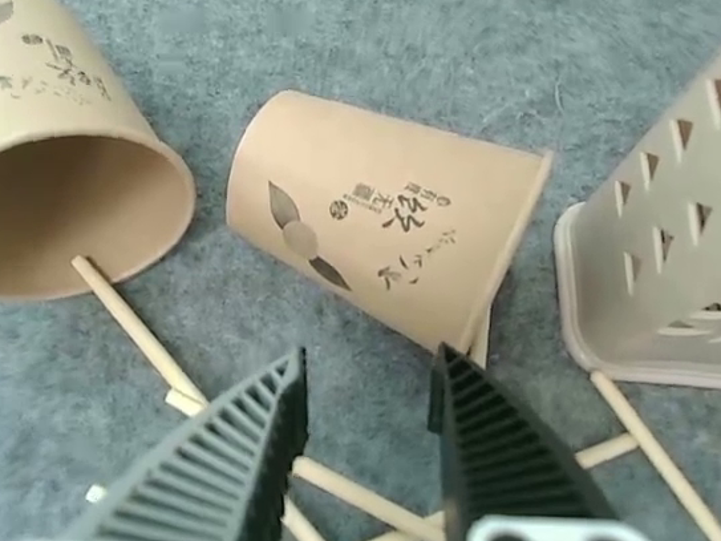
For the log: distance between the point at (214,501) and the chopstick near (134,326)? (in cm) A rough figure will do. 12
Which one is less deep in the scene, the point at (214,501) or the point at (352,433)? point at (214,501)
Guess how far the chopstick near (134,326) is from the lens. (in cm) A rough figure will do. 20
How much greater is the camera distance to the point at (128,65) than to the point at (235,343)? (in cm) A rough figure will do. 4
